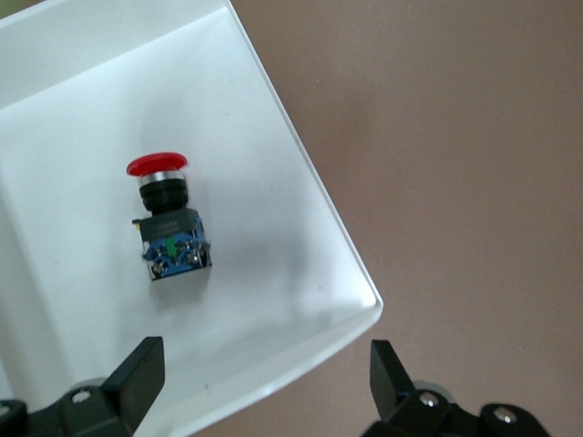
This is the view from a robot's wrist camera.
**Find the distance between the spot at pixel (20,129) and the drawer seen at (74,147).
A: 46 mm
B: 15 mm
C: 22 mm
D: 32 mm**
A: 46 mm

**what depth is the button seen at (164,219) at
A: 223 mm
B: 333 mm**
A: 223 mm

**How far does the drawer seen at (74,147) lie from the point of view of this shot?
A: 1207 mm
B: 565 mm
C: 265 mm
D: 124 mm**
C: 265 mm

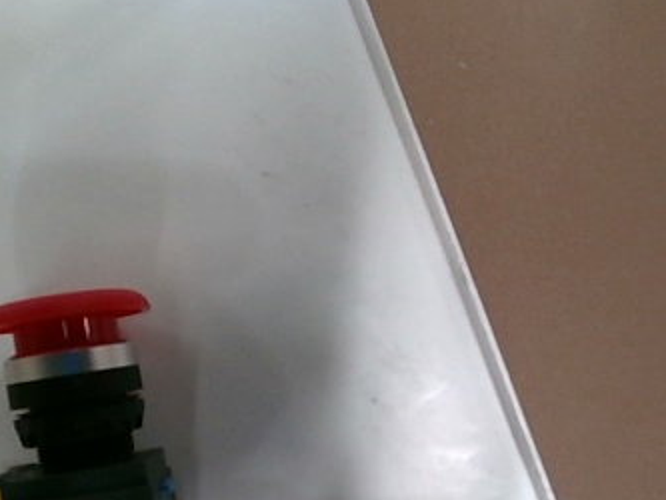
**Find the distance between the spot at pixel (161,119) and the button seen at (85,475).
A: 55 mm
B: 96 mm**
B: 96 mm

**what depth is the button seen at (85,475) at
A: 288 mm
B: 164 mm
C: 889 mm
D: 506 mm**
B: 164 mm

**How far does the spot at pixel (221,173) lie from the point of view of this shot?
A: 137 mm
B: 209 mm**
B: 209 mm

